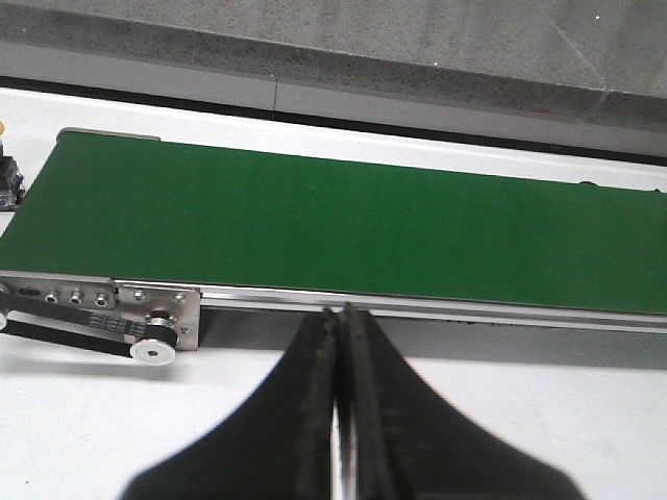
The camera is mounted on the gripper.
- pixel 30,468 depth from viewpoint: 29.7cm
- the belt at 344,223 depth from viewpoint: 39.1cm
- pixel 42,364 depth from viewpoint: 34.5cm
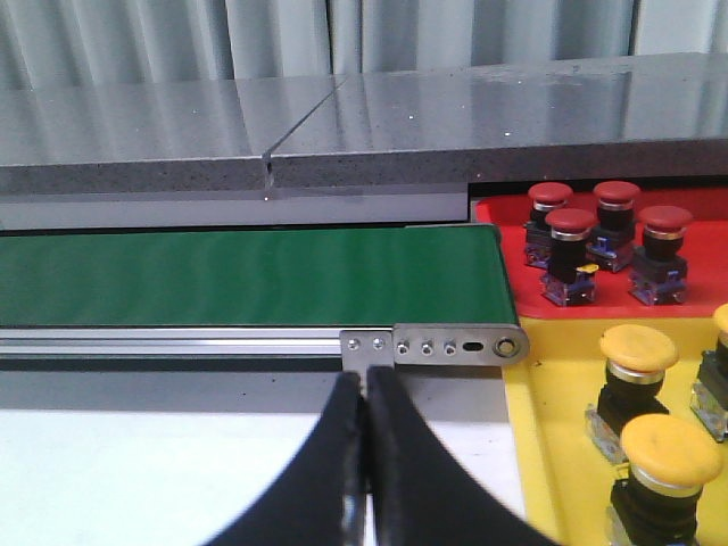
- pixel 615,456 depth from viewpoint: 31.7cm
- pixel 50,413 depth from viewpoint: 40.5cm
- the yellow tray at 557,388 depth from viewpoint: 38.3cm
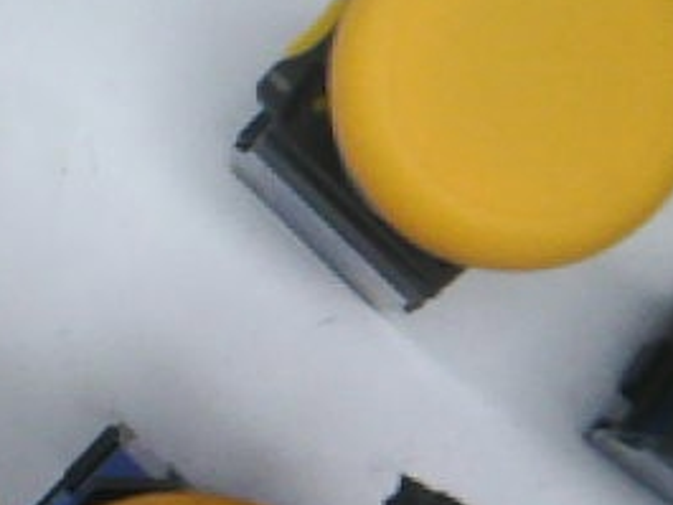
- pixel 671,399 depth from viewpoint: 18.2cm
- pixel 547,229 depth from viewpoint: 12.8cm
- pixel 559,143 depth from viewpoint: 12.8cm
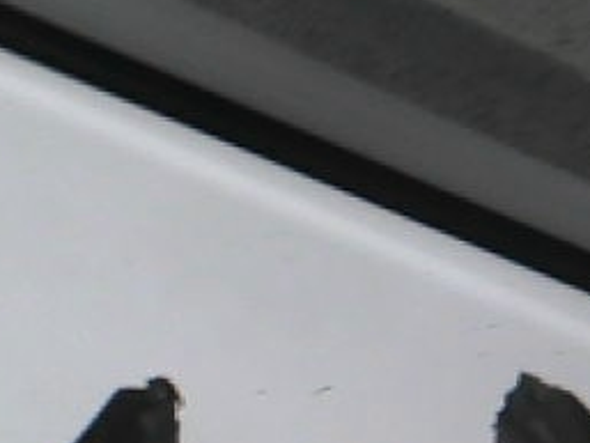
- pixel 12,338 depth from viewpoint: 31.7cm
- pixel 540,127 depth from viewpoint: 31.3cm
- pixel 331,81 depth from viewpoint: 33.2cm
